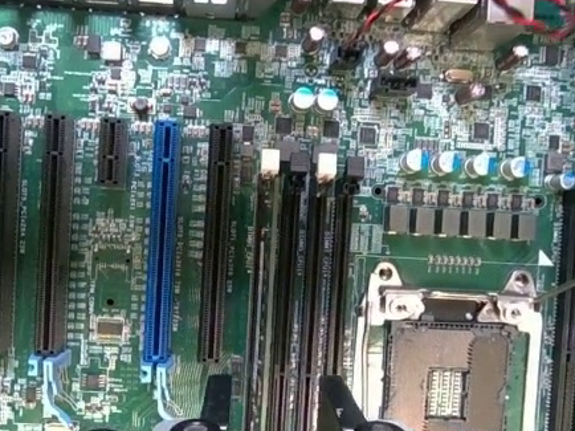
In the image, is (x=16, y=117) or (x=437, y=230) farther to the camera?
(x=437, y=230)

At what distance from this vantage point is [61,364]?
189 millimetres

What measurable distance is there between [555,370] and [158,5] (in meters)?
0.214

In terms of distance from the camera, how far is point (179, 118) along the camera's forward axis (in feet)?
0.664

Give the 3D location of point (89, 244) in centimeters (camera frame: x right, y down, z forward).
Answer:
(-7.7, 1.1, 19.6)

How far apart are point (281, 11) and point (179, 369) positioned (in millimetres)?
146

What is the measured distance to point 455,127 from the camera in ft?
0.714

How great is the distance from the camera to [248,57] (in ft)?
0.678

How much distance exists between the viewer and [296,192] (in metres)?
0.202

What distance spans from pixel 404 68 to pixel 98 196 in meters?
0.130

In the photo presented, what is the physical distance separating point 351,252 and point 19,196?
131 millimetres

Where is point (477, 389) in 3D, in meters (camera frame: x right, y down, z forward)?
(0.076, 0.070, 0.214)

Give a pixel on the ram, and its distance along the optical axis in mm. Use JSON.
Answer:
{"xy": [266, 330], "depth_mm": 202}

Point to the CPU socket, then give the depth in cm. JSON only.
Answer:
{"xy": [449, 369], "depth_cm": 21.2}

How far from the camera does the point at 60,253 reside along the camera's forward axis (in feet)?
0.625

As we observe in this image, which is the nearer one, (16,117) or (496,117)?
(16,117)

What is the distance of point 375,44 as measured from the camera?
21.3 cm

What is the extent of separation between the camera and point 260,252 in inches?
7.99
